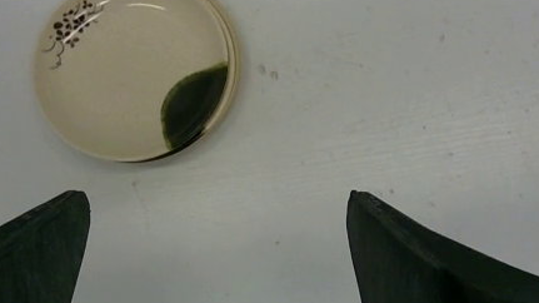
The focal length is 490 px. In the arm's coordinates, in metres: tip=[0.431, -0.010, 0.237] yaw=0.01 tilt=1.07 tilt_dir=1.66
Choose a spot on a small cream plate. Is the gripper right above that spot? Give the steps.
Small cream plate: pixel (138, 56)
Going straight down, the gripper lands at: (270, 221)
Gap right in the picture: about -0.100 m
Gap up in the picture: about 0.129 m
Picture right, in the arm's axes = (cos(yaw), sin(yaw)) = (cos(0.01), sin(0.01)) = (1.000, 0.010)
Picture up, in the arm's axes = (-sin(yaw), cos(yaw)) = (-0.010, 1.000)
Move = gap right * picture right + gap up * picture up = -0.100 * (1.000, 0.010) + 0.129 * (-0.010, 1.000) = (-0.101, 0.128) m
Target = tip + move = (0.431, -0.010) + (-0.101, 0.128) = (0.330, 0.118) m
Length of the move = sqrt((-0.101)^2 + 0.128^2) = 0.163 m
Lined up (within 0.02 m)? 0.163 >= 0.02, so no
